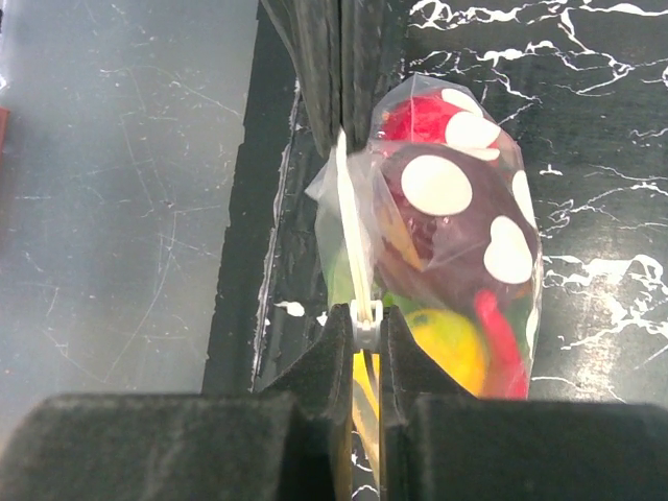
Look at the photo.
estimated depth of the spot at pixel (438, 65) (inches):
14.8
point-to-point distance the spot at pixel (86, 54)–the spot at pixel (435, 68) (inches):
16.2
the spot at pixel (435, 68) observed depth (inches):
14.8
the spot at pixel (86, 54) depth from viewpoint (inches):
21.4
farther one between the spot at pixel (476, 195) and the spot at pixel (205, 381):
spot at pixel (205, 381)
